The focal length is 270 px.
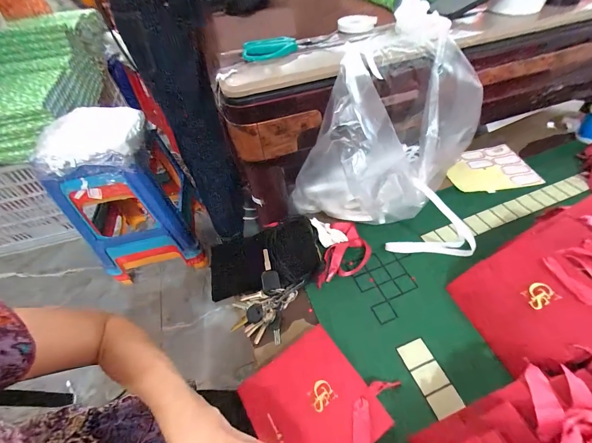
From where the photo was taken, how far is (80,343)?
0.311 meters

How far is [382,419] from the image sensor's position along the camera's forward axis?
316 millimetres

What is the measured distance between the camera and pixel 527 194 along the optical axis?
20.62 inches

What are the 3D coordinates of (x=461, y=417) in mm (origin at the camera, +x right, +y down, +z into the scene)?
(175, 207, 284)

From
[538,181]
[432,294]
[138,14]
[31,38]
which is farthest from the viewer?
[31,38]

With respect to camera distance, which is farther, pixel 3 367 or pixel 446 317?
pixel 446 317

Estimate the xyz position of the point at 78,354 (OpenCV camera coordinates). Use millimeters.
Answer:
(-252, 155, 313)

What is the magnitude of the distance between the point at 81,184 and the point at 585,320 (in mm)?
1057

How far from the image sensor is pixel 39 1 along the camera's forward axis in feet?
5.370

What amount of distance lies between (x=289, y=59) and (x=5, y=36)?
153.2 cm

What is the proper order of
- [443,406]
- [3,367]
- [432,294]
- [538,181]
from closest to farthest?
[3,367] < [443,406] < [432,294] < [538,181]

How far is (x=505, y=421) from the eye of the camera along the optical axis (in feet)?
0.847

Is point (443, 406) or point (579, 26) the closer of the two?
point (443, 406)

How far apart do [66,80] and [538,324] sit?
1.613 m

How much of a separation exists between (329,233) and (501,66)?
406mm

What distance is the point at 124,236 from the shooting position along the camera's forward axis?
0.933m

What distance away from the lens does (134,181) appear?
31.06 inches

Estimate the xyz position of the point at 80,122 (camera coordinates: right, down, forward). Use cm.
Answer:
(-69.3, -32.0, 86.7)

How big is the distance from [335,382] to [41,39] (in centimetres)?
169.6

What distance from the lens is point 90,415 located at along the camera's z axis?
368 millimetres

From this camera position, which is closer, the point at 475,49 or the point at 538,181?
the point at 475,49

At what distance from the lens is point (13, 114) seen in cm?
86.6

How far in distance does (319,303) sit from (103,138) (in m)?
0.915
